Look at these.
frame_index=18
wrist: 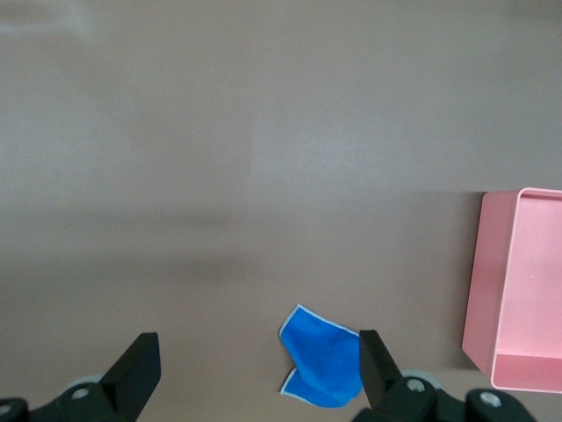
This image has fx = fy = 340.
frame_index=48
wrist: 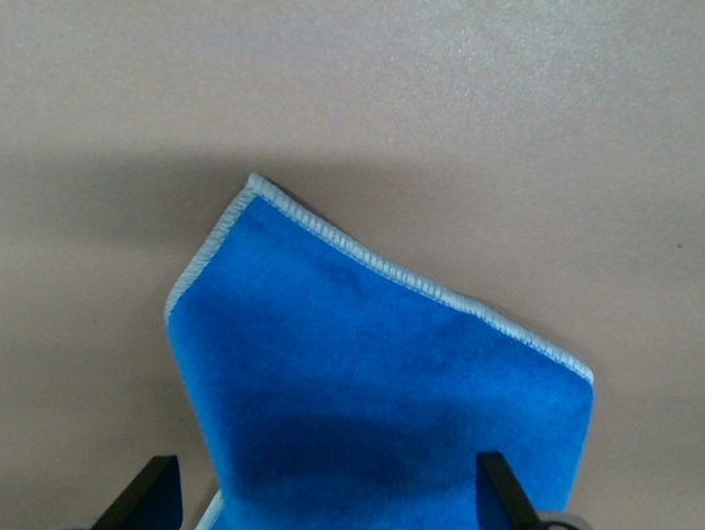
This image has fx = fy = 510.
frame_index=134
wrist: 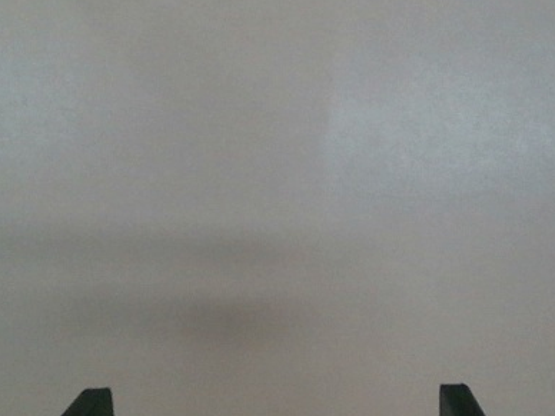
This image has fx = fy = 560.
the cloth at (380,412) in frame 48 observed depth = 19.1 centimetres
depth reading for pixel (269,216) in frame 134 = 59.3 centimetres
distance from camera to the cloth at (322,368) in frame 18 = 60.3 centimetres
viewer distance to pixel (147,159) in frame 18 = 59.2 centimetres
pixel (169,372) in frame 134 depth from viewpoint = 61.9 centimetres
